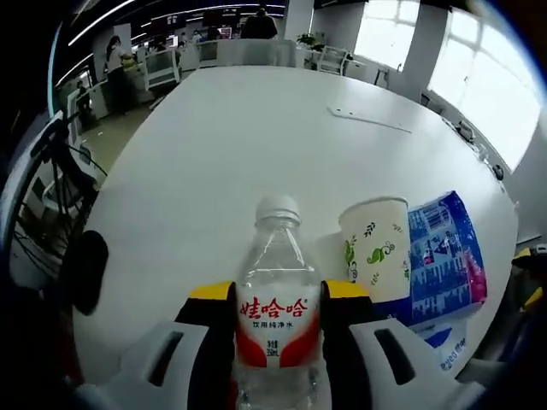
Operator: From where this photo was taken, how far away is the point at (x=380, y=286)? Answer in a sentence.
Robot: The distance from the camera to the point at (x=380, y=286) is 0.102 metres.
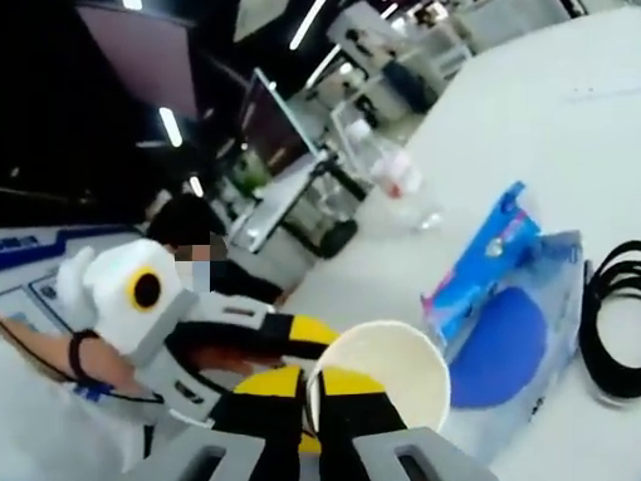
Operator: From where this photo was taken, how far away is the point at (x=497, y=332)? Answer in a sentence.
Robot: The distance from the camera to the point at (x=497, y=332) is 0.170 metres.
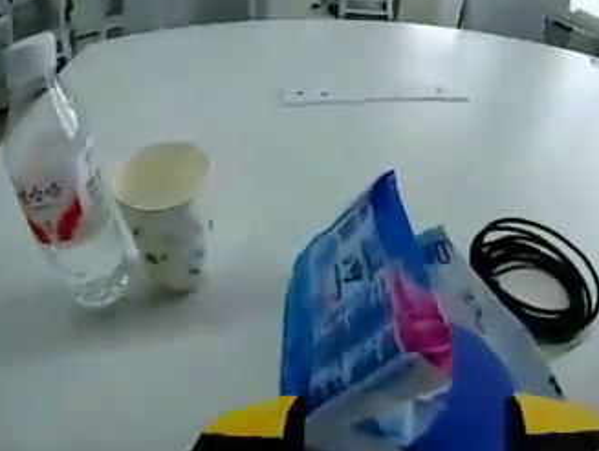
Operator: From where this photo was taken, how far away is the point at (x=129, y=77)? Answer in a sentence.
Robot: The distance from the camera to the point at (x=129, y=77) is 0.601 metres.
